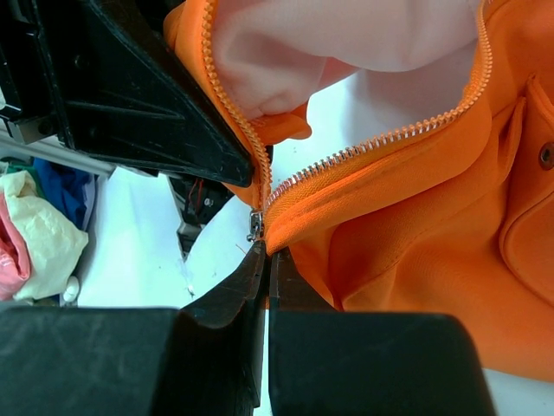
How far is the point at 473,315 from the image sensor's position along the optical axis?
211mm

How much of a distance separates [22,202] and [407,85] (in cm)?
70.5

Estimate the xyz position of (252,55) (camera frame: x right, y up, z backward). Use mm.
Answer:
(-13, 61, -137)

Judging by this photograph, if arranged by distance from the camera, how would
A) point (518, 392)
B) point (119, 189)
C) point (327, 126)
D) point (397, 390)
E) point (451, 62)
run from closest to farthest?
point (397, 390)
point (518, 392)
point (451, 62)
point (327, 126)
point (119, 189)

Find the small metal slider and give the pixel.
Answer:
(255,224)

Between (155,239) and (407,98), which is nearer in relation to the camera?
(407,98)

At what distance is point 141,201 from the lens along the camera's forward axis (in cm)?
63.3

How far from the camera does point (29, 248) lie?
0.642 m

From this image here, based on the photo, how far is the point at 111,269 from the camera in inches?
25.61

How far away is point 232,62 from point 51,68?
69 mm

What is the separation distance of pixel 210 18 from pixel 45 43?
2.44 inches

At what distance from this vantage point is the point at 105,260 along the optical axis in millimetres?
680

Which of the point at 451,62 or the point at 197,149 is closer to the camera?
the point at 197,149

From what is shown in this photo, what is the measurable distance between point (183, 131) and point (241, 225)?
295mm

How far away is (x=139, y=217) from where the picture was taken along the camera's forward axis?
0.623 m

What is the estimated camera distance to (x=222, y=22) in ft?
0.414

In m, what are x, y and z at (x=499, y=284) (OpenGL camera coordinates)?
(0.137, -0.050, -0.213)

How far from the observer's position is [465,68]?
0.938ft
